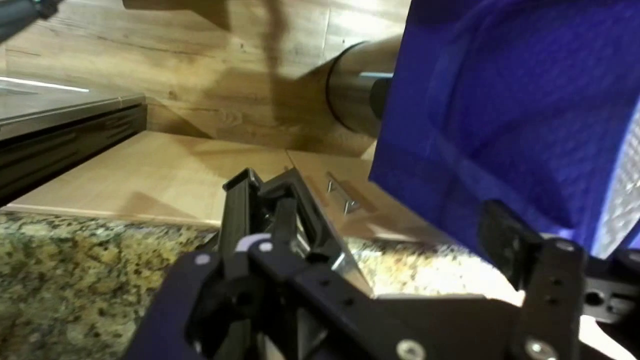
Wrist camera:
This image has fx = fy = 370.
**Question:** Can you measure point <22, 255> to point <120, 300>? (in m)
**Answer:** 0.097 metres

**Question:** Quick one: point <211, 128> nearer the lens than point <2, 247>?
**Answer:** no

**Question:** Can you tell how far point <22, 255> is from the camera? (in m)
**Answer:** 0.347 metres

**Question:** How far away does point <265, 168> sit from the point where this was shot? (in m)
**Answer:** 0.791 metres

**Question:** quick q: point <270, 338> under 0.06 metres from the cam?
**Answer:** no

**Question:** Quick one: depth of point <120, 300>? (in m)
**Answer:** 0.380 metres

